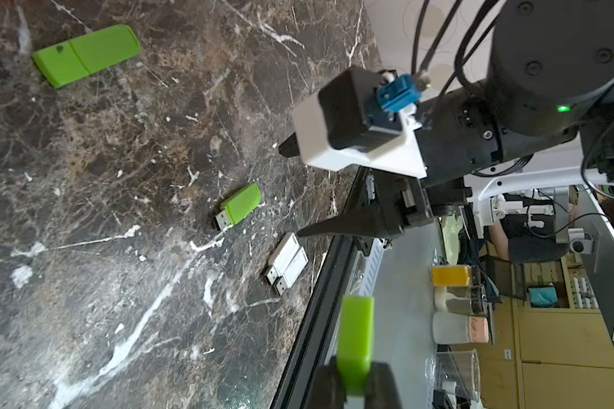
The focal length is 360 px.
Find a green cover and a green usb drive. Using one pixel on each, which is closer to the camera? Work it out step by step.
Green cover: pixel (354, 351), depth ≈ 8.6 cm
Green usb drive: pixel (66, 62), depth ≈ 19.1 cm
Comparison: 8.6 < 19.1
Closer: green cover
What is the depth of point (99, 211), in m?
0.205
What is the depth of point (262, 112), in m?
0.348
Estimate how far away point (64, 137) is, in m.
0.193
